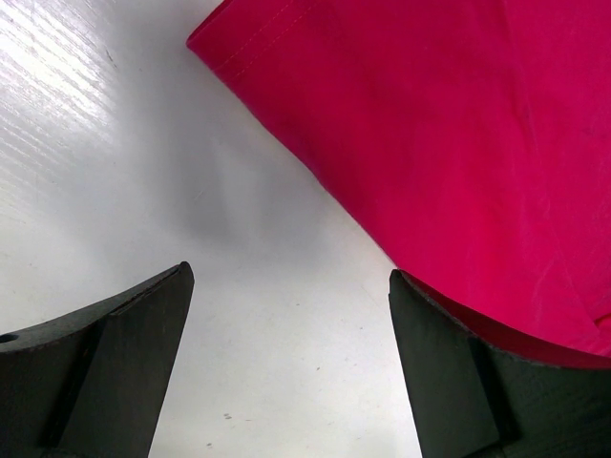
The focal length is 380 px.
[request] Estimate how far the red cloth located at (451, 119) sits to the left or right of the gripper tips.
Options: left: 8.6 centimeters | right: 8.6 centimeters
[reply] right: 8.6 centimeters
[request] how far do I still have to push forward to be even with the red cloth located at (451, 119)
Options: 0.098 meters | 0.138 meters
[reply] 0.098 meters
